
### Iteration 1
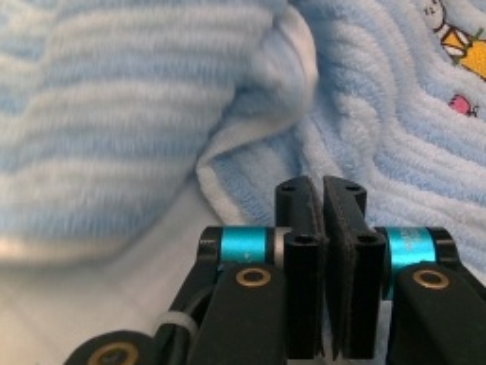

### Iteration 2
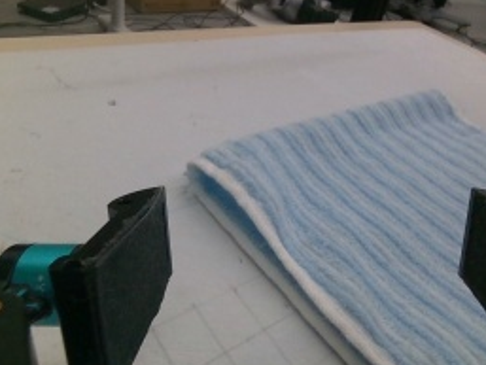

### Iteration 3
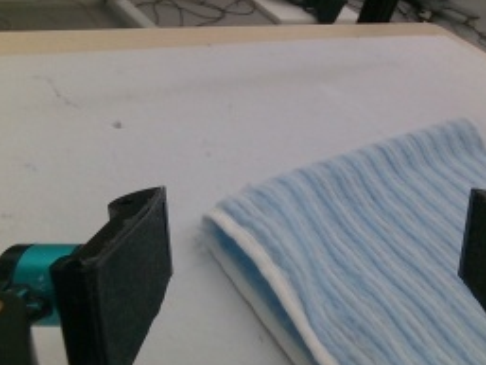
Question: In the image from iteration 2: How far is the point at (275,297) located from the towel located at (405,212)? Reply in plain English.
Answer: That's roughly 11.3 cm.

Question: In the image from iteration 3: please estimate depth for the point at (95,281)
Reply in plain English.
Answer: I'd say 6.7 cm.


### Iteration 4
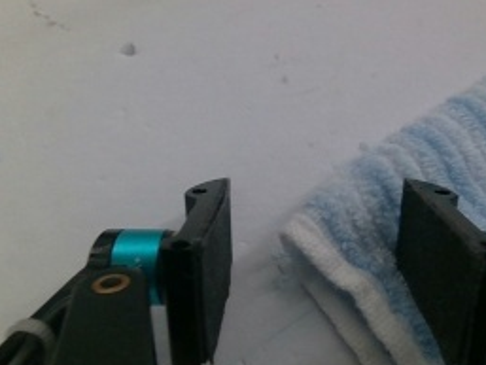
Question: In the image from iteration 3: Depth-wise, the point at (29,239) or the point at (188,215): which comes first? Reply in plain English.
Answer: That would be the point at (29,239).

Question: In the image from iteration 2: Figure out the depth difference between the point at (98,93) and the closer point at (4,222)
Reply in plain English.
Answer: Looks like 10.5 cm.

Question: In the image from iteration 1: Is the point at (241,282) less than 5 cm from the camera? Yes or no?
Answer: No

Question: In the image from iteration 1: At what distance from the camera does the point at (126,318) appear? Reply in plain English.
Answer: 10.6 cm, roughly.

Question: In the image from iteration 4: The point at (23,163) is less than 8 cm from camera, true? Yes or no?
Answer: No

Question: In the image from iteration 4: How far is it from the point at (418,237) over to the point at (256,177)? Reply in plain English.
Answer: Roughly 5.6 cm in a straight line.

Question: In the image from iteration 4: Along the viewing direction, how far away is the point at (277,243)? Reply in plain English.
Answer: The point at (277,243) sits about 11.3 cm away.

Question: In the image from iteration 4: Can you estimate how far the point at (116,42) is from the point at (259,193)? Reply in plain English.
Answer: Around 8.6 cm, point to point.

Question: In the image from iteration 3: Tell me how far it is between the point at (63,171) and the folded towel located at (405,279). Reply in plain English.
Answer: They're about 19.2 cm apart.

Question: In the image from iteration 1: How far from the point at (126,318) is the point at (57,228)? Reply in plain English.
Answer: Roughly 3.2 cm in a straight line.

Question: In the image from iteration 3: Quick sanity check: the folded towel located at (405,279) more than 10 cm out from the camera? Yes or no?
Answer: Yes

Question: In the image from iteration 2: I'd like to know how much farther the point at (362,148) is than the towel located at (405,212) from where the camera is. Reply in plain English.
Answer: Just about 4.9 cm.

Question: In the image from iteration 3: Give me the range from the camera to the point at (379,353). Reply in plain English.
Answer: That's 17.8 cm.

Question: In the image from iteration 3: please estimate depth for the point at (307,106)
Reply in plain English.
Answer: 33.2 cm from the camera.

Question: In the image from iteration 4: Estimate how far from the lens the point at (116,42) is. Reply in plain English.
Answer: It's 16.1 cm away.

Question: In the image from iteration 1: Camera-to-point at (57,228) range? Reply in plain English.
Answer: The depth is 11.6 cm.

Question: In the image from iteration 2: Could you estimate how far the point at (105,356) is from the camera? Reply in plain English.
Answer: I'd say 7.0 cm.

